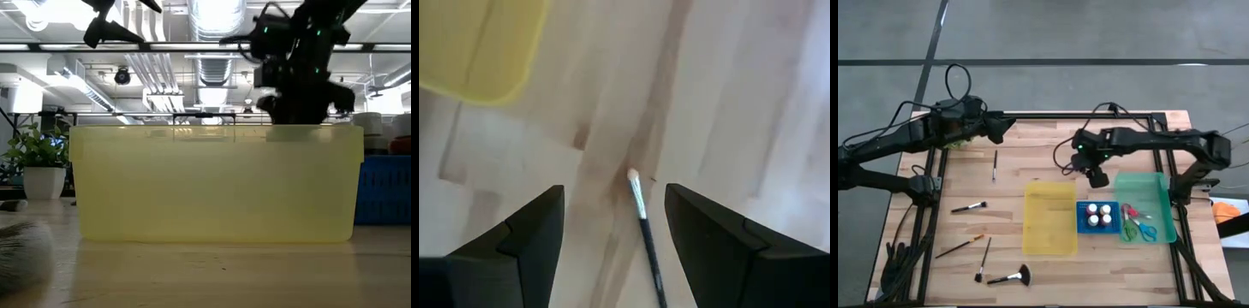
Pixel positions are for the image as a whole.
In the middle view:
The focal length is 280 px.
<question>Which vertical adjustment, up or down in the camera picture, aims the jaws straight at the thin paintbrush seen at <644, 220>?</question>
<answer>Down.</answer>
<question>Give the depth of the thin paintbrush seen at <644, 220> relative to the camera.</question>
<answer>0.204 metres.</answer>
